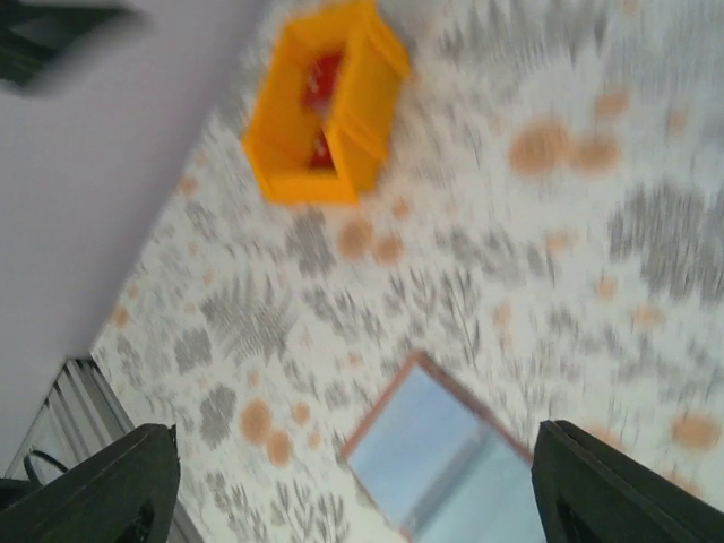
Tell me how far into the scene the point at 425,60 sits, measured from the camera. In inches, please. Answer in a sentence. In camera coordinates, the point at 425,60 has a depth of 18.3 inches.
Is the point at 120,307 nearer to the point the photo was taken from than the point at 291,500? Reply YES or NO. NO
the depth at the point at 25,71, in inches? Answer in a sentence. The camera depth at the point at 25,71 is 9.8 inches.
